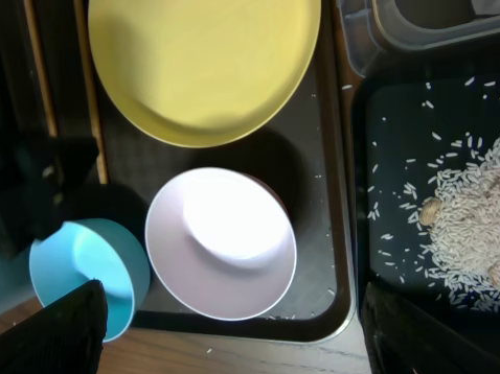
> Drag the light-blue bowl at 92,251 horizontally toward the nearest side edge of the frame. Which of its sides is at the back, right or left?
right
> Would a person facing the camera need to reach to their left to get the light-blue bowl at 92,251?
no
